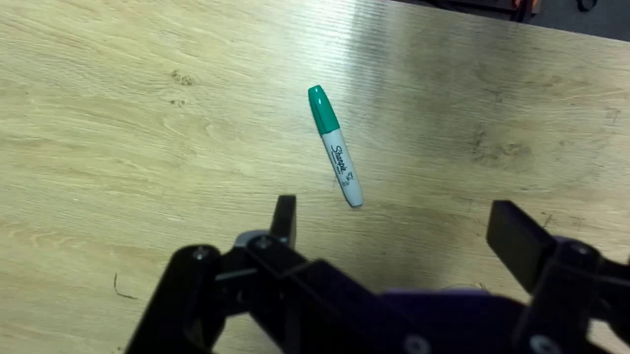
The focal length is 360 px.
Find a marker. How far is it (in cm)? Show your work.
Location: (337, 145)
Edges: (313, 86), (357, 207)
Span in pixels = √((357 - 313)² + (207 - 86)²) = 129 px
Real span ≈ 14.1 cm
Distance = focal length · real span / span in pixels = 360 · 14.1 / 129 = 39.3 cm
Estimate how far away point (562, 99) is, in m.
0.39
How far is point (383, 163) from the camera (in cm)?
40.7
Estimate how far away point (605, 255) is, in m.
0.41
